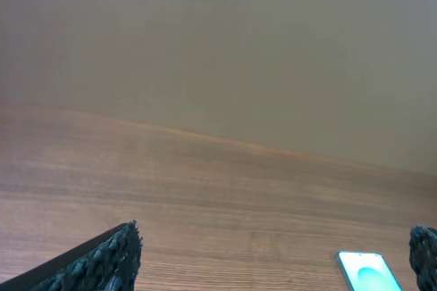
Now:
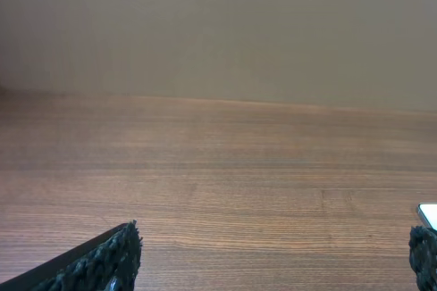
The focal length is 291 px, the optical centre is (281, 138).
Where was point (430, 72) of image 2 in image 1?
[360, 128]
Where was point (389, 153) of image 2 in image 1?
[318, 199]
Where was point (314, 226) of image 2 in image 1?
[238, 269]
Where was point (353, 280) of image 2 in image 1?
out of view
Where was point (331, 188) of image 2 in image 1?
[259, 231]
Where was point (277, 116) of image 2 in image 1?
[216, 152]
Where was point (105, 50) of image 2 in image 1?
[37, 58]
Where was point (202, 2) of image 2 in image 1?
[156, 31]
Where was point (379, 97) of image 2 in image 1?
[315, 145]
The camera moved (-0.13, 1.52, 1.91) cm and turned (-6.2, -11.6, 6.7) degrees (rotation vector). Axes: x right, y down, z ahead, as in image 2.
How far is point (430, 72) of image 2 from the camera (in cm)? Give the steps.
In image 1: (360, 128)
Lens distortion: small
Without the rotation = (360, 128) rotated by (6.2, 11.6, -6.7) degrees = (425, 80)
Shift in y = 80 − 72 = 8 px, too small to triangulate
Depth ≈ 61.2 cm
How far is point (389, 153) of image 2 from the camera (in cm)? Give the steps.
In image 1: (318, 199)
Lens distortion: small
Without the rotation = (318, 199) rotated by (6.2, 11.6, -6.7) degrees = (385, 161)
Shift in y = 161 − 153 = 8 px, too small to triangulate
Depth ≈ 48.4 cm
